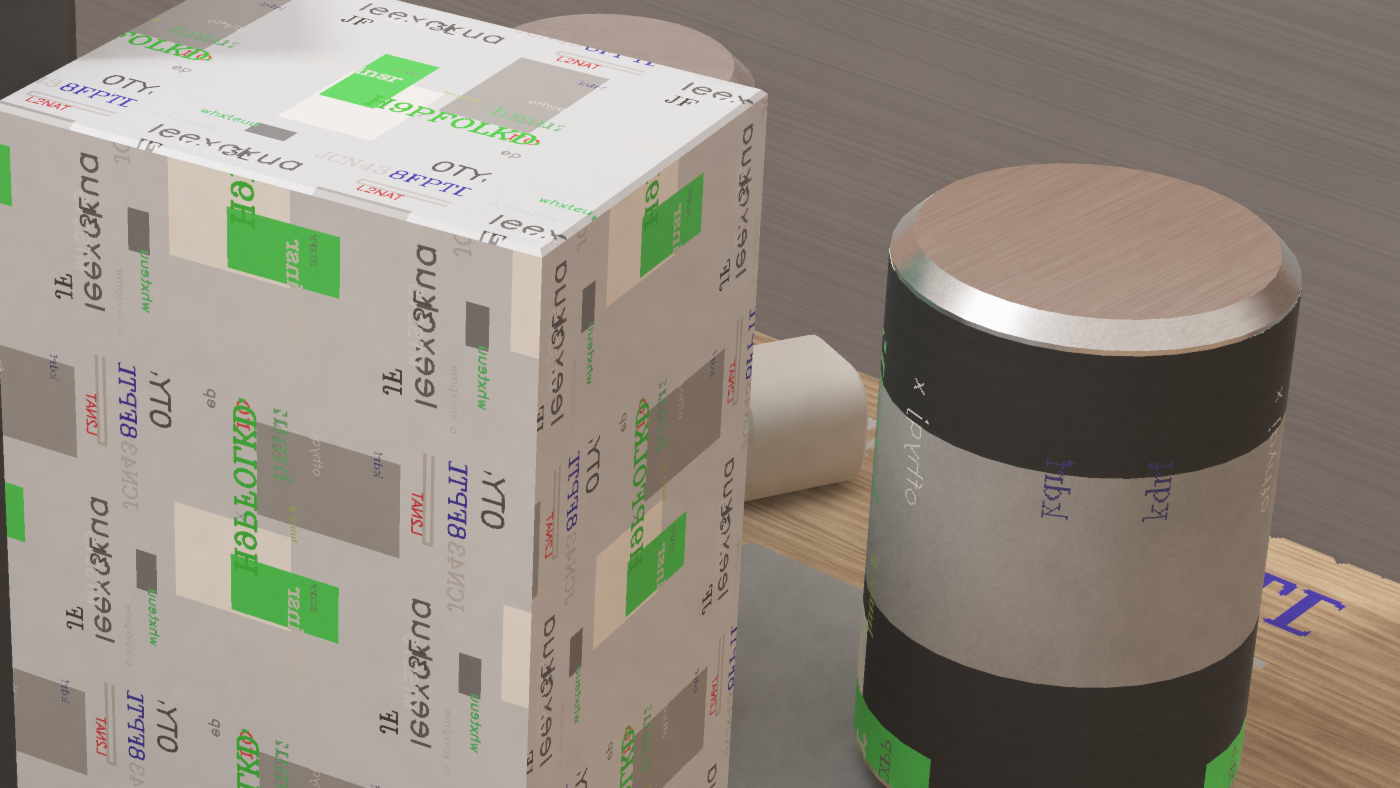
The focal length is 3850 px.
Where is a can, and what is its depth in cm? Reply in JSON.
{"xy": [1072, 482], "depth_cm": 67.2}
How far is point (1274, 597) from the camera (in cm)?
79.9
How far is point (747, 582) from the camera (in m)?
0.795
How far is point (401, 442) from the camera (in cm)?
54.4
